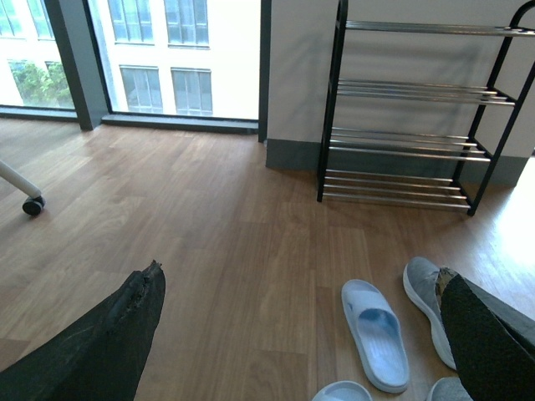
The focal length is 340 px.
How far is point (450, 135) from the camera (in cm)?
117.4
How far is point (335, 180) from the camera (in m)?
1.238
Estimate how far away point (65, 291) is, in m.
0.743
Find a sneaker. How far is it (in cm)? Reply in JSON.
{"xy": [419, 276], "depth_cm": 76.4}
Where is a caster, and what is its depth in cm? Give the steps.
Location: (32, 206)
Endpoints: (28, 214), (39, 196)
Size in pixels = sqrt((39 - 28)**2 + (214 - 196)**2) = 21 px
Real size ~ 6.3 cm
Distance = focal length * real size / size in pixels = 340 * 6.3 / 21 = 102.0 cm
